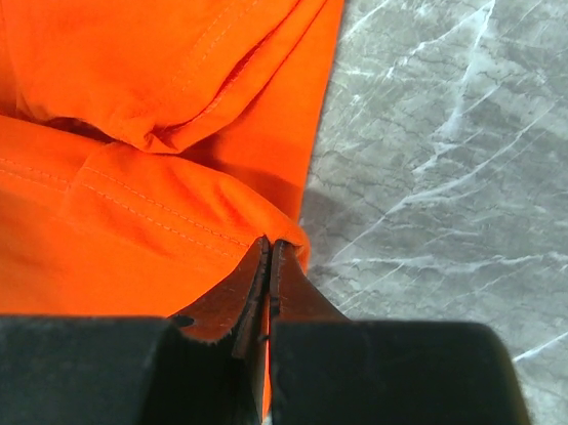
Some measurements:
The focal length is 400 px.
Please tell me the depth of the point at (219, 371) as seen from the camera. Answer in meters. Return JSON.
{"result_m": 0.050}
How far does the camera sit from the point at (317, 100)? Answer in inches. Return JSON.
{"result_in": 7.1}
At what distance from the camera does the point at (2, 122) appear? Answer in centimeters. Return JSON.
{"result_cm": 17.6}
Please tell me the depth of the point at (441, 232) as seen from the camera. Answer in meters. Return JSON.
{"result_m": 0.197}
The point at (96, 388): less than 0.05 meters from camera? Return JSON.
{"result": true}
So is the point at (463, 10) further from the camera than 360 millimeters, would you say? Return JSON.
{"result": false}
